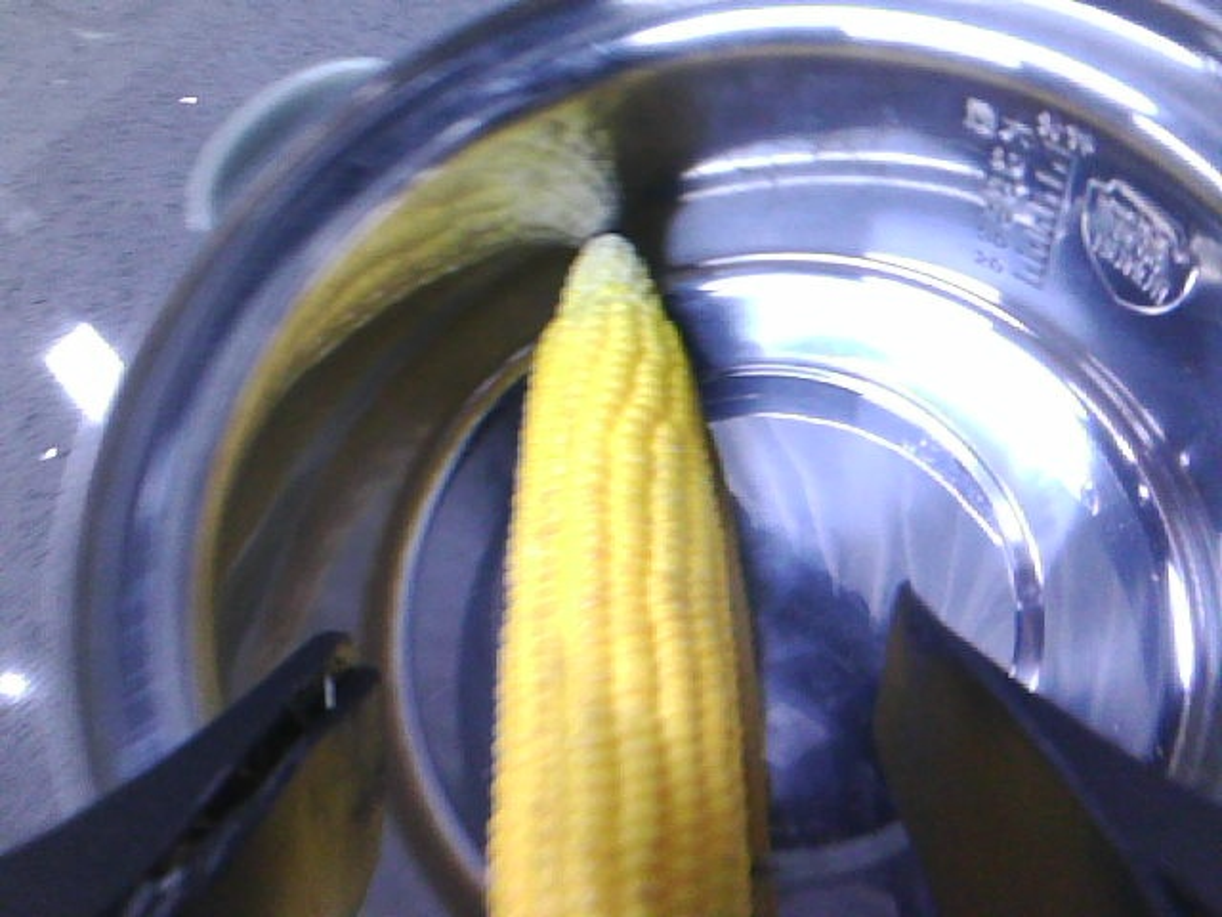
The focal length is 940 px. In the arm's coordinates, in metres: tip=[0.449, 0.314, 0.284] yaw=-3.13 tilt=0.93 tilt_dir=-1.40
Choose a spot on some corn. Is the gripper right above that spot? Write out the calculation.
Corn: at (623, 652)
Spot straight below the gripper: (707, 800)
Offset right in the picture ≈ -0.015 m
Offset up in the picture ≈ 0.028 m
Picture right, in the arm's axes = (cos(yaw), sin(yaw)) = (cos(-3.13), sin(-3.13)) = (-1.000, -0.012)
Picture up, in the arm's axes = (-sin(yaw), cos(yaw)) = (0.012, -1.000)
Move = offset right · picture right + offset up · picture up = -0.015 · (-1.000, -0.012) + 0.028 · (0.012, -1.000) = (0.015, -0.028) m
Target = tip + move = (0.449, 0.314) + (0.015, -0.028) = (0.464, 0.286) m
Distance to move = √(0.015² + (-0.028)²) = 0.032 m
Lined up (within 0.02 m)? 0.032 ≥ 0.02, so no
